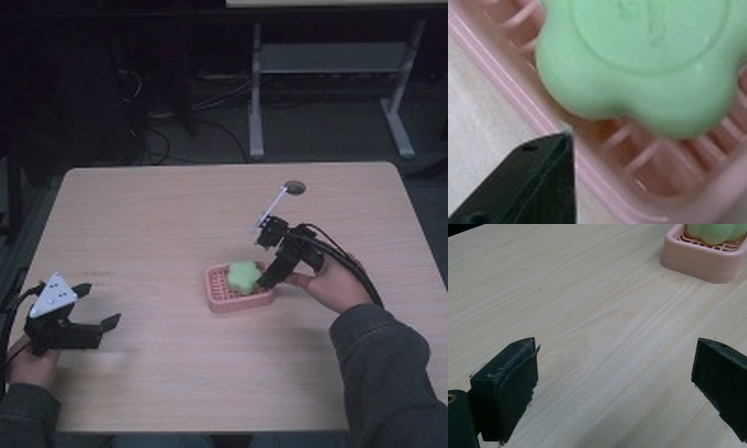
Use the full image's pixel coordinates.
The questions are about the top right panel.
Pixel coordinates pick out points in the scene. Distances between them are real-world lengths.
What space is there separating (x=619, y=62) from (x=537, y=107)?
0.032 metres

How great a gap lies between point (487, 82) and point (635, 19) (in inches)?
3.02

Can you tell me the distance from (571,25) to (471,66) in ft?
0.225

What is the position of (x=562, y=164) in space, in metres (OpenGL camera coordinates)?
(-0.006, -0.009, -0.090)

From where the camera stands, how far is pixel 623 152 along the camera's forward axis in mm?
149

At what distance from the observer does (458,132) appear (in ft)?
0.585

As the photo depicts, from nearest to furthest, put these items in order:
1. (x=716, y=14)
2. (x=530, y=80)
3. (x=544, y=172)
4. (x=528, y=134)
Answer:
(x=544, y=172)
(x=716, y=14)
(x=530, y=80)
(x=528, y=134)

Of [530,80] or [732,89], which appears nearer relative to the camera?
[732,89]

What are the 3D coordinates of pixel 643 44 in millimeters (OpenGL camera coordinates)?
(11, 16, -117)

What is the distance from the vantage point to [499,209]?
0.072m

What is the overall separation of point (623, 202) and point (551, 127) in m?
0.028

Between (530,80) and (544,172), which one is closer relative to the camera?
(544,172)

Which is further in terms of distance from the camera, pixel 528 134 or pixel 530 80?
pixel 528 134

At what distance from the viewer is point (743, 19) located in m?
0.115

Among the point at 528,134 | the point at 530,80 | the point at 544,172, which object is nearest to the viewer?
the point at 544,172

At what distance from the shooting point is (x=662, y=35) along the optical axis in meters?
0.116

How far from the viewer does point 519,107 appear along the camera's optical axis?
0.467 ft

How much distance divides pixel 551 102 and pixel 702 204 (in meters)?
0.050

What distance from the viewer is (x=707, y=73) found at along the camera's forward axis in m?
0.115

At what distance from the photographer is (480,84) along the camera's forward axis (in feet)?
0.586

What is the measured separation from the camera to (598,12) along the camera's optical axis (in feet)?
0.393

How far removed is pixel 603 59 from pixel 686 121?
0.081ft

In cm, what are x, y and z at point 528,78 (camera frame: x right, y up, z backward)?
(-1.8, 0.9, -14.3)
